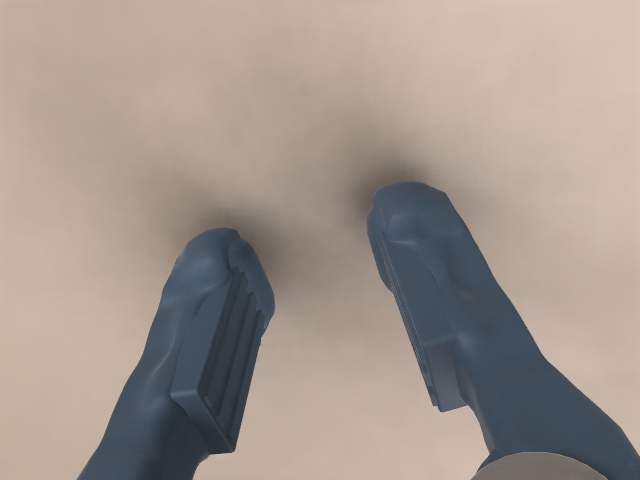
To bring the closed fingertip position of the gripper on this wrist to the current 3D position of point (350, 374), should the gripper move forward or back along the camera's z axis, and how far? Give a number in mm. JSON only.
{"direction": "forward", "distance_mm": 33}

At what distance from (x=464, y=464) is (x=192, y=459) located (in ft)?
0.37

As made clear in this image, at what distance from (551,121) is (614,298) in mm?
52

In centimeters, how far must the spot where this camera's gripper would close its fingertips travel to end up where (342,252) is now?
1.2

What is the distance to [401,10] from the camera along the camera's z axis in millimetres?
104

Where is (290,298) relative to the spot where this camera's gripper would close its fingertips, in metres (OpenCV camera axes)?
(-0.007, 0.011, 0.018)

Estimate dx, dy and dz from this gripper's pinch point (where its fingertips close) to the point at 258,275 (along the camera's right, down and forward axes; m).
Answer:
(-0.012, 0.004, -0.005)

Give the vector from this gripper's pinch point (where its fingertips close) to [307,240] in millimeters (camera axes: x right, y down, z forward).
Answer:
(-2, -3, 8)

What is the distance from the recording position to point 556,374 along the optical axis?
0.07 metres

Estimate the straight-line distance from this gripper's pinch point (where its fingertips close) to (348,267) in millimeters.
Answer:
15

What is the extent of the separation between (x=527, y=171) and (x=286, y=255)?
0.05m

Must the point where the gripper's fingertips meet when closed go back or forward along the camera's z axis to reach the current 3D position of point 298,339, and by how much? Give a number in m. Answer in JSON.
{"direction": "forward", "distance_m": 0.026}

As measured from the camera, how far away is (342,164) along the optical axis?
0.12 meters

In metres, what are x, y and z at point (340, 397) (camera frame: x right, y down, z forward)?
(0.006, 0.042, 0.162)

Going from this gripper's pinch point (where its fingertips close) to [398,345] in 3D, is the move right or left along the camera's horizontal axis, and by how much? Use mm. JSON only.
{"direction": "right", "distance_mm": 20}

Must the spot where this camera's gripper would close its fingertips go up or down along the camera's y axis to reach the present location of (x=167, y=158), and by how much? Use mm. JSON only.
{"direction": "up", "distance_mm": 19}

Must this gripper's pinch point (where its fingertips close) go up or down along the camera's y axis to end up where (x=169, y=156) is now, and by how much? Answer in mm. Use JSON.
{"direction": "up", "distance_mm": 19}

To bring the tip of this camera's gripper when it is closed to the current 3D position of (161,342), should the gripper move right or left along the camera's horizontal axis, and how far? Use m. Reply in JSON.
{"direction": "left", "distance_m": 0.027}

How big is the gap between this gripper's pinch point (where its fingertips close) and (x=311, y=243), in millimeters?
9

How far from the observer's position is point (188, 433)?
93 mm
